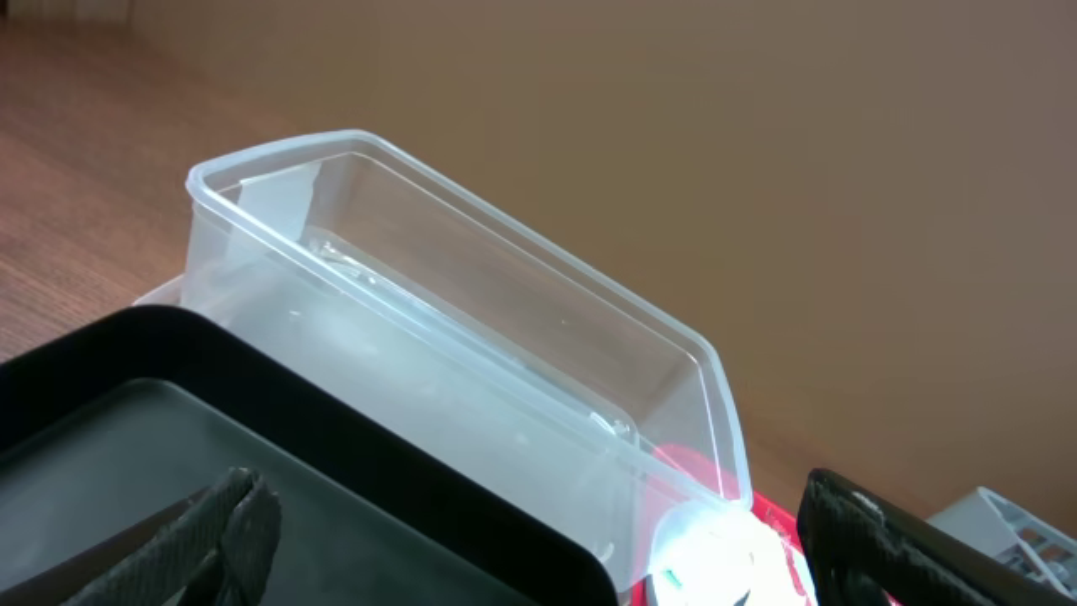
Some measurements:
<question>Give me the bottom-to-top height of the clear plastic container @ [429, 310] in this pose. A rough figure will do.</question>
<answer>About 107 mm</answer>
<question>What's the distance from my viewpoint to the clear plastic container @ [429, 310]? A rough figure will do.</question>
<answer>About 428 mm</answer>
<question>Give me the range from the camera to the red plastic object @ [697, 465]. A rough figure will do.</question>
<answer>About 318 mm</answer>
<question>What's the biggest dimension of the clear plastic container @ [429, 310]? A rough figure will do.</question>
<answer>About 299 mm</answer>
